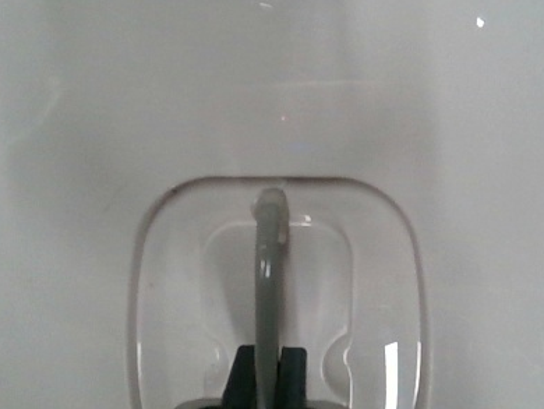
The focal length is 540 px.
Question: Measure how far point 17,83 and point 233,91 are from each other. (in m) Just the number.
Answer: 0.069

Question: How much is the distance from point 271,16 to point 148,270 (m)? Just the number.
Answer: 0.090

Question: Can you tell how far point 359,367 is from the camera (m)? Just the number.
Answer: 0.175

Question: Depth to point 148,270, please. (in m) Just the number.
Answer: 0.182

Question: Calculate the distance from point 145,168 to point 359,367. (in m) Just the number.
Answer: 0.094

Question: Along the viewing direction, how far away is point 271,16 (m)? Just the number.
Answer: 0.160

